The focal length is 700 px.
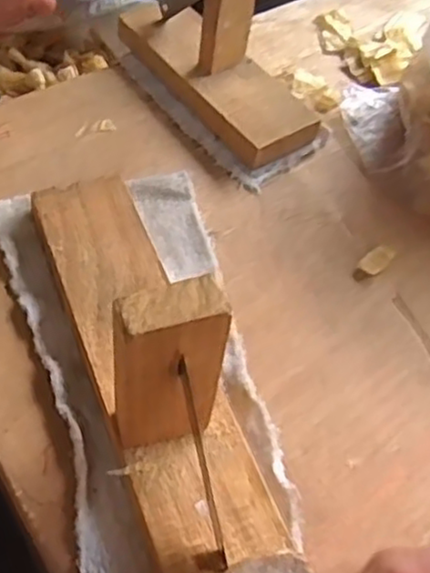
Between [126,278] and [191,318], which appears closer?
[191,318]

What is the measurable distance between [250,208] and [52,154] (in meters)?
0.141

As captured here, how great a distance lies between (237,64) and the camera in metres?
0.514

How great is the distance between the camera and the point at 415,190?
485mm

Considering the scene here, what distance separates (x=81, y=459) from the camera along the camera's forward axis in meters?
0.341

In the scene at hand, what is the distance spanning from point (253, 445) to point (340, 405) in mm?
56

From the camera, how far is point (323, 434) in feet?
1.244

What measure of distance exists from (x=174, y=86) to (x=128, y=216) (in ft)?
0.487

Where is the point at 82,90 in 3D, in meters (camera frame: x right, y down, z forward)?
(-0.100, -0.148, 0.509)

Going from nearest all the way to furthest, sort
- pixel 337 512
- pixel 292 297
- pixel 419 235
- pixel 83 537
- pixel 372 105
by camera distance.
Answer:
pixel 83 537
pixel 337 512
pixel 292 297
pixel 419 235
pixel 372 105

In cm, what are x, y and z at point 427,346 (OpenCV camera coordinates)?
(11.9, 3.3, 42.4)

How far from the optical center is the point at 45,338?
0.378 meters

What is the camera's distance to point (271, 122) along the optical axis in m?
0.480

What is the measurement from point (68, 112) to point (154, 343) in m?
0.285

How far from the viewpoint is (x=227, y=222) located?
45.4 cm

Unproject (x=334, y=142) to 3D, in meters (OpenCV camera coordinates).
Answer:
(0.086, -0.106, 0.518)

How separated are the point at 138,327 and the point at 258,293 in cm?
17.2

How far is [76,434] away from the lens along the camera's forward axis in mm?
346

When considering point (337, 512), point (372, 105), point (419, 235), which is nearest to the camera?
point (337, 512)

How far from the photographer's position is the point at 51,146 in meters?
0.473

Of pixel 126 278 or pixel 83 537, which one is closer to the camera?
pixel 83 537

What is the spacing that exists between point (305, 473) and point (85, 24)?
0.505 meters

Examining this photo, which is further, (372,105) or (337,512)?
(372,105)
